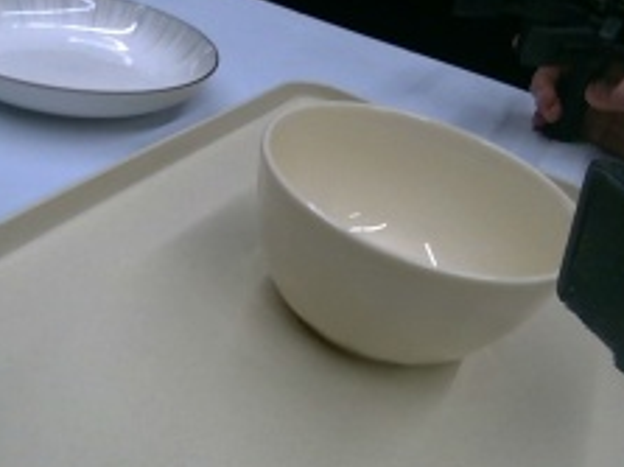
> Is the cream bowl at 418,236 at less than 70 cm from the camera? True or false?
true
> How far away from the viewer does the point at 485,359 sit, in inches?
Close to 10.3 in.
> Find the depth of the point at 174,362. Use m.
Approximately 0.210 m.
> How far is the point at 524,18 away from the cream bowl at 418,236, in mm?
Looks like 272 mm.
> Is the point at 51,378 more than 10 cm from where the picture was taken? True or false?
true
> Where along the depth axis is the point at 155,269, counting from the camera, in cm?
Estimated at 24.6 cm.
